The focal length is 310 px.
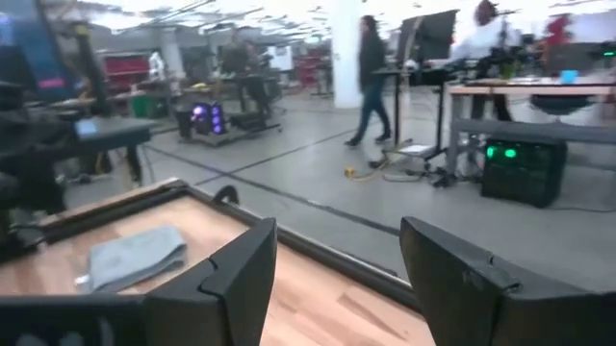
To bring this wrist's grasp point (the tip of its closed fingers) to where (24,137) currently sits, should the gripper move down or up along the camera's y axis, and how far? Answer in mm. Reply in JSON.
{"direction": "up", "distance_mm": 75}

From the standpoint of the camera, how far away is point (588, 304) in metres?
0.04

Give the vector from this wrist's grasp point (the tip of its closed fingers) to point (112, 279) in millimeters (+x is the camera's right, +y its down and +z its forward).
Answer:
(-323, 149, 381)

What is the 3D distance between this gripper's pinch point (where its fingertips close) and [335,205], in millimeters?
2534

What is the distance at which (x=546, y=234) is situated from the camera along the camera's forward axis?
1957 mm

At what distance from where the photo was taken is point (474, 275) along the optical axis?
0.07 meters

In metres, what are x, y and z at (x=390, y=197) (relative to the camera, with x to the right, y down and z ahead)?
(0.695, 0.203, 2.673)

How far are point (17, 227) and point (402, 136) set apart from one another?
3797 mm

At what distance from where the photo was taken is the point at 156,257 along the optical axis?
20.96 inches

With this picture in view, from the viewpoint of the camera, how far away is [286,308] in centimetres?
42.4

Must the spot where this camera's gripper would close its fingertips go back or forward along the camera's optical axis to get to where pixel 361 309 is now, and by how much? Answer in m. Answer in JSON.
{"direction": "forward", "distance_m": 0.301}

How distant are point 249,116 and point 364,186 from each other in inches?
100.16

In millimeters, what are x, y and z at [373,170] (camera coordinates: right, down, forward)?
(684, -33, 3299)

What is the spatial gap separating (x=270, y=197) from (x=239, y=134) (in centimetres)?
218.4

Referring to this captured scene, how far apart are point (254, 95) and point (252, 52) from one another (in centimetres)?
73.3

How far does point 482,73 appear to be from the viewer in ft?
8.95

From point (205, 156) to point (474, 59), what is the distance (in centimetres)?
328.2

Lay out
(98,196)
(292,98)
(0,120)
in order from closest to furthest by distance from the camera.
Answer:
(0,120) → (98,196) → (292,98)

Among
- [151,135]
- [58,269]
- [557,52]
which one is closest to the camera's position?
[58,269]

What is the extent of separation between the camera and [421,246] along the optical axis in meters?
0.09

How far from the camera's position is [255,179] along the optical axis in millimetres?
3338

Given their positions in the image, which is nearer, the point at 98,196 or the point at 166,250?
the point at 166,250

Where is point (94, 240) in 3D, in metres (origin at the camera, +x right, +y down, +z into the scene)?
(-0.441, 0.138, 0.637)

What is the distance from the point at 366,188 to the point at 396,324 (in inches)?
100.14

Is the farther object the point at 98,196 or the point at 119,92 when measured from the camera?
the point at 119,92

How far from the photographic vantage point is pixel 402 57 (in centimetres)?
309.7
